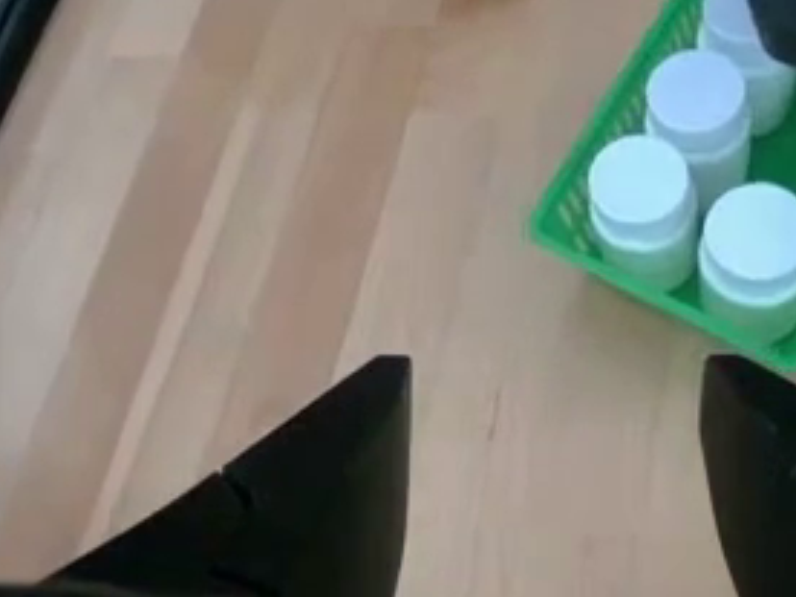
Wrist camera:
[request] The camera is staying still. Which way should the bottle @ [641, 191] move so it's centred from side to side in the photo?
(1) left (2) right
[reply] (1)
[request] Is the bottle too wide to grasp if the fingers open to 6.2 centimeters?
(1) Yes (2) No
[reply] (2)
